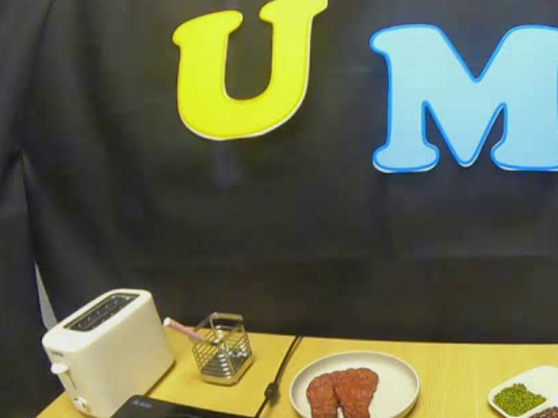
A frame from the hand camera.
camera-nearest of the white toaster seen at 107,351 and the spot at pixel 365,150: the white toaster seen at 107,351
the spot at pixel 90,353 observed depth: 59.3 cm
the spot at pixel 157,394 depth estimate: 68.5 cm
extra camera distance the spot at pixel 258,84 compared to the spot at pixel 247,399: 16.2 cm
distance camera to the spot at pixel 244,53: 80.8 cm
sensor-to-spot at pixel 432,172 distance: 70.7 cm
